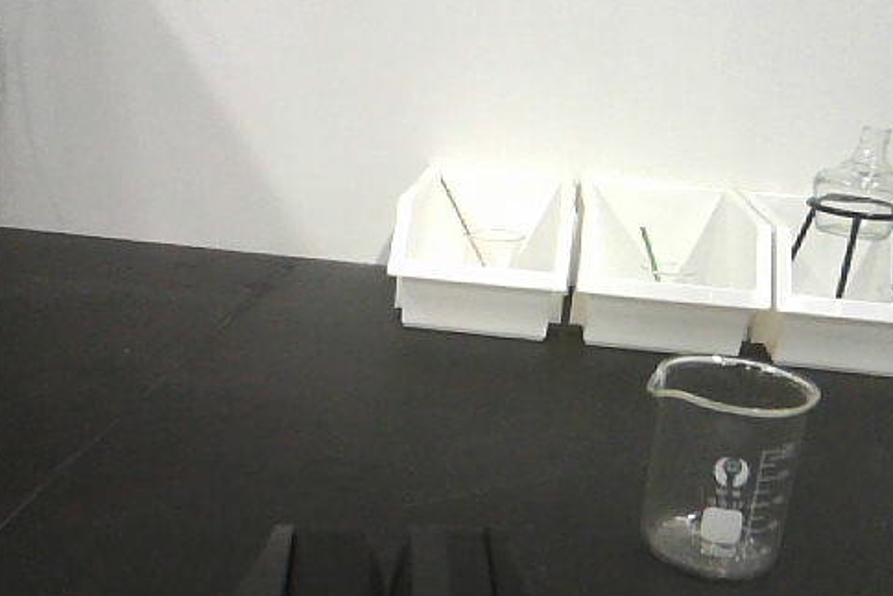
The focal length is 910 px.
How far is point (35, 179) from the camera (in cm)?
104.4
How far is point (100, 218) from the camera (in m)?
1.052
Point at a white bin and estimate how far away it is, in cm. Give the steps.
Pixel: (497, 279)
Endpoints: (392, 242), (568, 261)
Span in pixels = sqrt((568 - 392)**2 + (261 - 242)**2) = 177 px
True span ~ 15.2 cm
Distance = focal length * true span / span in pixels = 910 * 15.2 / 177 = 78.1 cm
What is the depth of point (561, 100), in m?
0.937
